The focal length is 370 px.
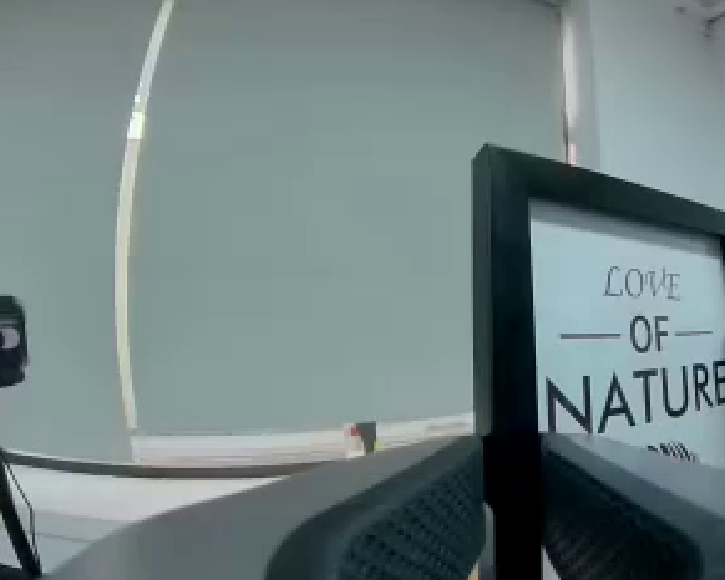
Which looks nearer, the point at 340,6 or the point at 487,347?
the point at 487,347

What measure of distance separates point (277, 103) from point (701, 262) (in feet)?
5.578

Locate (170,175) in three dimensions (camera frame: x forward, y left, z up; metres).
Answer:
(1.538, 0.792, 0.433)

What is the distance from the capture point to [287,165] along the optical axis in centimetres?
156.6

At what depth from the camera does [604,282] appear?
11.7cm

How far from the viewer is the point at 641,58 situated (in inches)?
55.33

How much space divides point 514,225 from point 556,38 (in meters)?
2.230

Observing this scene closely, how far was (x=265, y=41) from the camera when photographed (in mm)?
1526

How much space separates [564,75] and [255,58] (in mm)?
1538

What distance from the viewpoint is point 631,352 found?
0.115 meters

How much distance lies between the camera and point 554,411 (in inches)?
4.43

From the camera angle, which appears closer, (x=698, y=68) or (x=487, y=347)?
(x=487, y=347)

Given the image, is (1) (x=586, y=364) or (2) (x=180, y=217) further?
(2) (x=180, y=217)

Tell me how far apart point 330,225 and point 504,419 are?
1.520 meters

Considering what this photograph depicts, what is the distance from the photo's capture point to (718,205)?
1475 mm

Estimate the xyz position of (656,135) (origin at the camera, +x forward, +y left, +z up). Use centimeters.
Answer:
(142.7, -146.0, 81.0)

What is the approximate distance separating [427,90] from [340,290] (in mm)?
969

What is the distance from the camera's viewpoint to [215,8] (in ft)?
4.918

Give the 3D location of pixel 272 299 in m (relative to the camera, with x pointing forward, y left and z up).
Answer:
(1.591, 0.357, -0.041)

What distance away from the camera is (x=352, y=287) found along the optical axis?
1607mm

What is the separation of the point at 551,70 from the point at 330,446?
2201 mm
